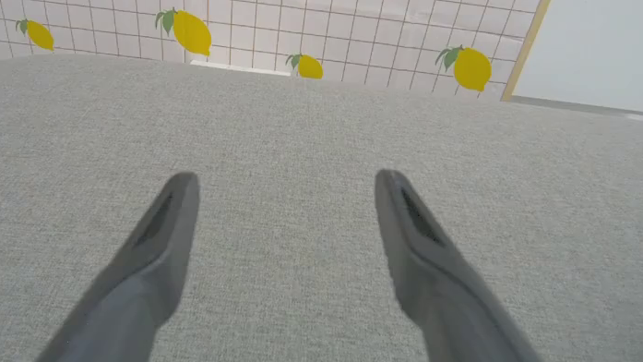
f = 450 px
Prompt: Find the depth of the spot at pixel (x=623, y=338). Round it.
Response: About 24 centimeters from the camera.

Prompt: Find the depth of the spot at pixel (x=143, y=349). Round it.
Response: About 7 centimeters from the camera.

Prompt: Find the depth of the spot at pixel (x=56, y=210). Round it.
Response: About 25 centimeters from the camera.

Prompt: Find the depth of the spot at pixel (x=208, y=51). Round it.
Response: About 93 centimeters from the camera.

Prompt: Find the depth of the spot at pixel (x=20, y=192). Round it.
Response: About 25 centimeters from the camera.

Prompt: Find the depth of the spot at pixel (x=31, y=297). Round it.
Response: About 20 centimeters from the camera.

